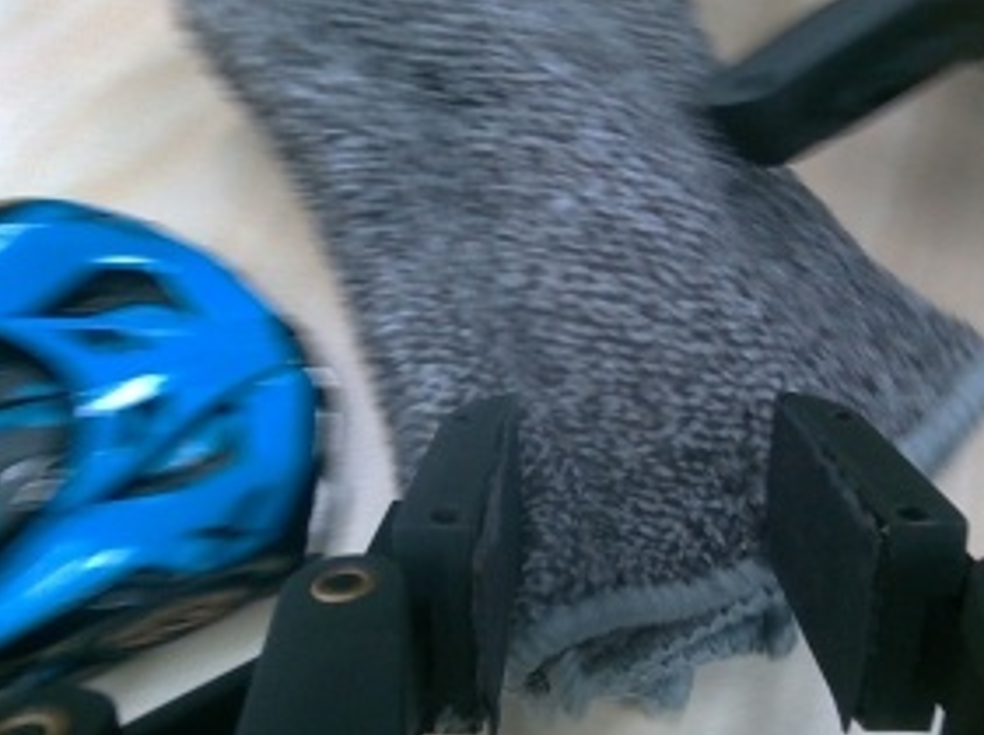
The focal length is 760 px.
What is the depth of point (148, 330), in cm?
11.3
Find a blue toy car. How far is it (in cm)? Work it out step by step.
Pixel: (82, 411)
Endpoints: (78, 204), (78, 666)
Apparent span = 666 − 204 = 462 px
Physical span ≈ 6.7 cm
Distance from the camera = focal length × physical span / apparent span = 760 × 6.7 / 462 = 11.0 cm
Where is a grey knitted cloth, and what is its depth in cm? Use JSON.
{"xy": [607, 274], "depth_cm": 11.1}
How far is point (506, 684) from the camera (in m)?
0.11
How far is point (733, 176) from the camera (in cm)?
12.8
